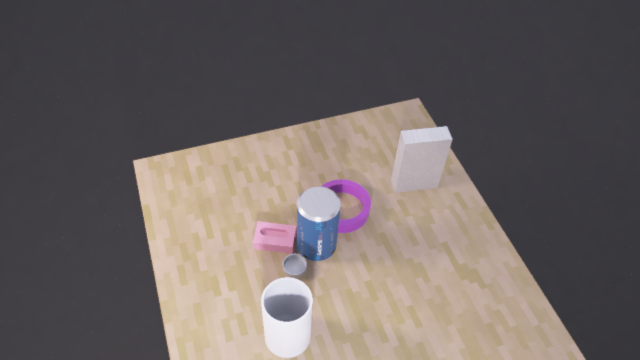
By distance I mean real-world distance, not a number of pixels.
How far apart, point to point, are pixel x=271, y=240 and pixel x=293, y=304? around 13.2 centimetres
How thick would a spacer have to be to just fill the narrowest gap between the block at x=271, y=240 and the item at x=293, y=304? around 10.9 centimetres
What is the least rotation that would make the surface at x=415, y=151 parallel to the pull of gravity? around 0°
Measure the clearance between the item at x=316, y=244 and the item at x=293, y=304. around 9.8 centimetres
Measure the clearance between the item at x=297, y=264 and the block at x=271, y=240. around 1.0 centimetres
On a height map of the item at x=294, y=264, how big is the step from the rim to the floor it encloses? around 1.2 centimetres
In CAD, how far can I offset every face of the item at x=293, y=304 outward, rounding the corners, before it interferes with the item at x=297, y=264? around 6.0 centimetres
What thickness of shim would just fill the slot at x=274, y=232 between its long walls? around 1.6 centimetres
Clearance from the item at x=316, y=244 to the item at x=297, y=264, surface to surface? around 0.6 centimetres
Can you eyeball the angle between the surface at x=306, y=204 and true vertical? around 89°
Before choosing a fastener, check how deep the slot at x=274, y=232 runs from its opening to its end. around 0.7 centimetres
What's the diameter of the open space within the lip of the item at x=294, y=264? around 3.6 centimetres
